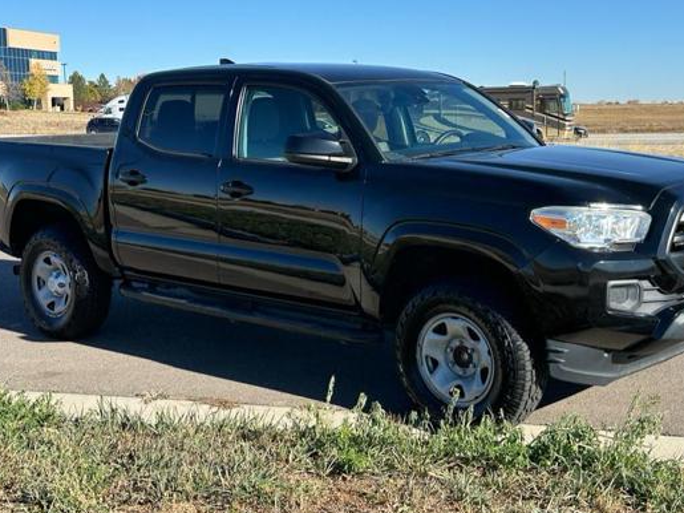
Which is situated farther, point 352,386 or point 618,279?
point 352,386

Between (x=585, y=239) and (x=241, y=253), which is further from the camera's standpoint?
(x=241, y=253)

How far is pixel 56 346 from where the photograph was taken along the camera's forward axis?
6830 mm

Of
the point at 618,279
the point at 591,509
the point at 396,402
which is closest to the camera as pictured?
the point at 591,509

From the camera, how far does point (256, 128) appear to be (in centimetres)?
580

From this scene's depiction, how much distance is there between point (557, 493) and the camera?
3.65 meters

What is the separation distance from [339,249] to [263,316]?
0.76 metres

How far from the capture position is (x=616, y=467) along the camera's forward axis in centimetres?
382

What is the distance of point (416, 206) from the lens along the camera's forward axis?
4869 millimetres

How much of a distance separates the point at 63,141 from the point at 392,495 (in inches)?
186

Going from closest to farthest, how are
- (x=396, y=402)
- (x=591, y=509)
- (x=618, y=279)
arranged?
(x=591, y=509)
(x=618, y=279)
(x=396, y=402)

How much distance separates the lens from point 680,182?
4.65 meters

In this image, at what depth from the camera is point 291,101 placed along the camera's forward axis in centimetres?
572

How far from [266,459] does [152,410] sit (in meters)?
1.41

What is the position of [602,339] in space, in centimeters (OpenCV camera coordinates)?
(128, 41, 447)

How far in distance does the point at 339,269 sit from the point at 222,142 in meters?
1.25

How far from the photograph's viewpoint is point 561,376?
457cm

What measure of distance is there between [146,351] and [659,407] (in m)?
3.53

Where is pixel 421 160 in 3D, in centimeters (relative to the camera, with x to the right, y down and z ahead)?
(45, -55, 521)

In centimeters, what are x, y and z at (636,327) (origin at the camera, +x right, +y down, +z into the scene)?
(142, 34, 439)

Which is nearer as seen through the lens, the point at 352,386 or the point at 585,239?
the point at 585,239

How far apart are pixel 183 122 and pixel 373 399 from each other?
7.44ft

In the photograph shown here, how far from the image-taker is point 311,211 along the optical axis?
530 centimetres
